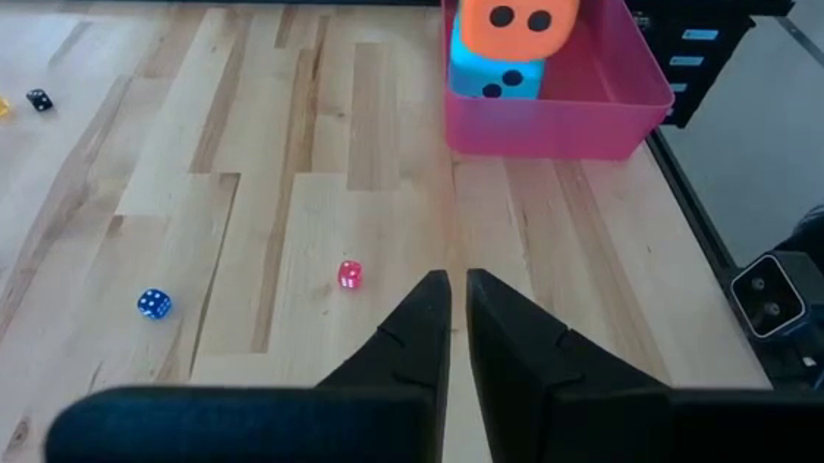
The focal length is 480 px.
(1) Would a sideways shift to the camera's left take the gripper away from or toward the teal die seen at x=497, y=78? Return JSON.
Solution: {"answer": "away from"}
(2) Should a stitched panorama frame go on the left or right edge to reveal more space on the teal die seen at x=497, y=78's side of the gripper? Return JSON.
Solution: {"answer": "right"}
